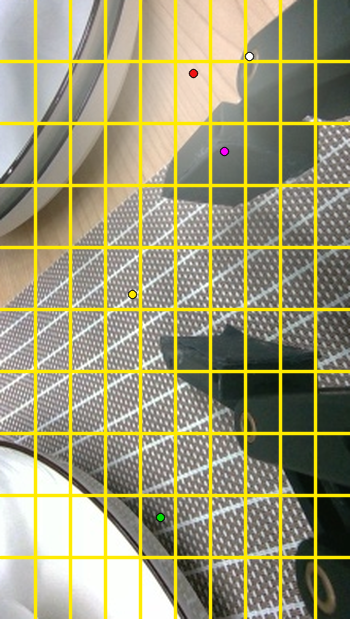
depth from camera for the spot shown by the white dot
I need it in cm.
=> 6.0 centimeters
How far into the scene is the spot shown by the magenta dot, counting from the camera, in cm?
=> 6.5 centimeters
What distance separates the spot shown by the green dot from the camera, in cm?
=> 11.4 centimeters
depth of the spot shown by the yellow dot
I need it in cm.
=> 13.1 centimeters
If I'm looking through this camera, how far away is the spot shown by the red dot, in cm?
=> 12.9 centimeters
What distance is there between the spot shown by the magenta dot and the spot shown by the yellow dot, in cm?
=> 7.5 centimeters
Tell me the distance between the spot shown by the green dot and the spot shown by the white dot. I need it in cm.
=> 12.7 centimeters
